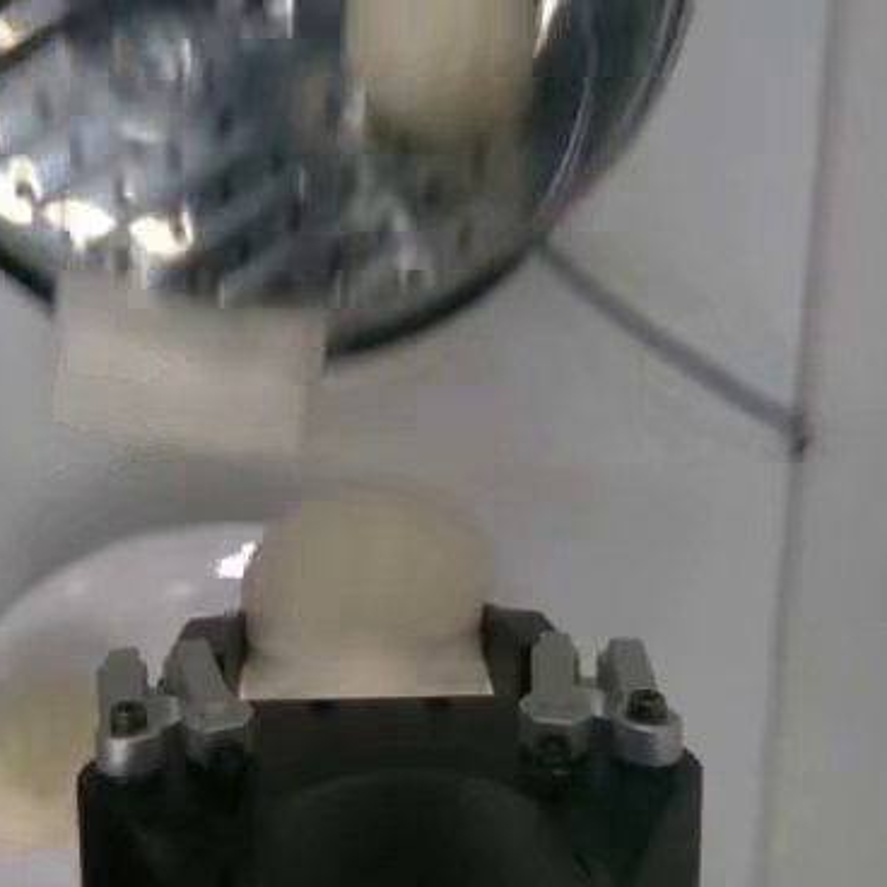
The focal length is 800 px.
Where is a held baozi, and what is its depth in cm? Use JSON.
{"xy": [367, 579], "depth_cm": 22.6}
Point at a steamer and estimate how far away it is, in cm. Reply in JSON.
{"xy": [172, 148], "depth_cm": 30.9}
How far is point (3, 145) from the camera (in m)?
0.30
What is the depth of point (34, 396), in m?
0.44
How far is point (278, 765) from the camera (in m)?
0.15
